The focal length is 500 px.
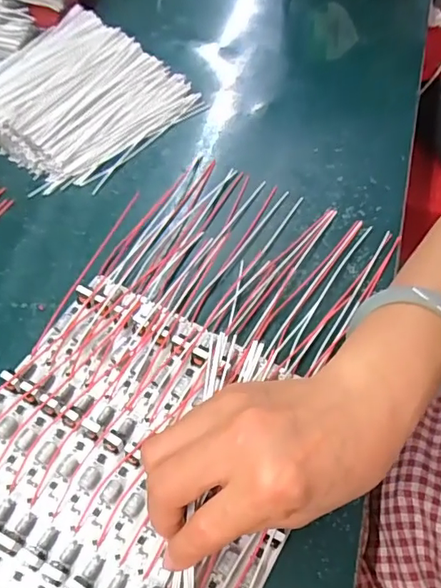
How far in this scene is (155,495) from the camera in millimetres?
206

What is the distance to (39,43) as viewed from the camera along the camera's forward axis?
467 millimetres

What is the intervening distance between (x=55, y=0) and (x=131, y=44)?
2.69 inches

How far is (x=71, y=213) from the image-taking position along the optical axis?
39.4 cm

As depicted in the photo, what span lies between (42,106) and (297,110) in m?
0.213

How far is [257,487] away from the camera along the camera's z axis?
18.4 cm

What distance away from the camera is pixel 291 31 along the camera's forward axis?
56.3cm

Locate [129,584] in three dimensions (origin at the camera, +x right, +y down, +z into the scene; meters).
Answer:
(-0.048, 0.154, 0.232)

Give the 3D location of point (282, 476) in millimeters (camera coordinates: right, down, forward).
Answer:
(24, 74, 184)

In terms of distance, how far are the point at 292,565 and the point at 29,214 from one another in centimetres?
31.0

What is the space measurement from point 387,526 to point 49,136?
38.7cm

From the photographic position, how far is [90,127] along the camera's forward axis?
43.6cm

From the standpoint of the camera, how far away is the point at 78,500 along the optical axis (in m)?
0.257

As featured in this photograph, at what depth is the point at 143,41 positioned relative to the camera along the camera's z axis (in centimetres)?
51.4

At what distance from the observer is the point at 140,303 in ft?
1.093

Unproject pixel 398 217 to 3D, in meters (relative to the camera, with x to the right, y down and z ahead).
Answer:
(0.133, -0.049, 0.400)
